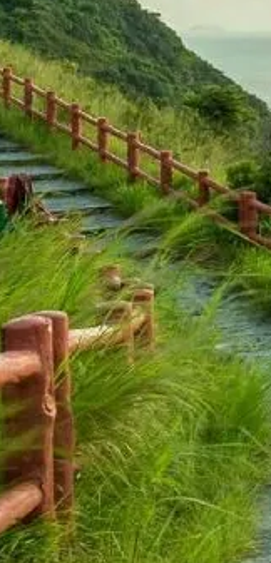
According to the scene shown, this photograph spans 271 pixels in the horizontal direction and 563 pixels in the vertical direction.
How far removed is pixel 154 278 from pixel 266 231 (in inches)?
259

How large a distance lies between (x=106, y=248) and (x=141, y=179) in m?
11.0

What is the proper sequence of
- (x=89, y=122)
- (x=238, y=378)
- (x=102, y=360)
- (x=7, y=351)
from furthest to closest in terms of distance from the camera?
(x=89, y=122)
(x=238, y=378)
(x=102, y=360)
(x=7, y=351)

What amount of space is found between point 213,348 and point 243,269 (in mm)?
5033

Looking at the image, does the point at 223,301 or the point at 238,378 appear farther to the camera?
the point at 223,301

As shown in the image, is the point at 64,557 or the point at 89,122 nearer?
the point at 64,557

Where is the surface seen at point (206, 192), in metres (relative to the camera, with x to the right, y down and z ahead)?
(0.88, -1.10, 15.52)

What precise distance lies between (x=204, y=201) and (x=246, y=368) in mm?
8384

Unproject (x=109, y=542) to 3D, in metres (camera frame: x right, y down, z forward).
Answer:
(-0.10, 1.00, 4.99)

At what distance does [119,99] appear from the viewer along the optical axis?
81.4 ft

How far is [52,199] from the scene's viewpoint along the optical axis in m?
17.6

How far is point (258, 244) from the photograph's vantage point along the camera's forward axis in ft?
43.1

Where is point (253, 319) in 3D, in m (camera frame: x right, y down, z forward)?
(1.06, 0.34, 11.33)

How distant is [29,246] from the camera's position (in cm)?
709

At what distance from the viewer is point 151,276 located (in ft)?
23.9

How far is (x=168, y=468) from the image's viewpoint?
5.78 meters

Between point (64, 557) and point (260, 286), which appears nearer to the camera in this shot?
point (64, 557)

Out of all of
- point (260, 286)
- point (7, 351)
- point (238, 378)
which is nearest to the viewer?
point (7, 351)

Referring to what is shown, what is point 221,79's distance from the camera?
169 ft

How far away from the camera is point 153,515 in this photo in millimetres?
5274

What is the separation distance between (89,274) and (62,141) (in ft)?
46.7

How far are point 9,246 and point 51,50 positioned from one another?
118 ft

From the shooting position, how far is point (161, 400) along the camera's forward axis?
5.88 meters
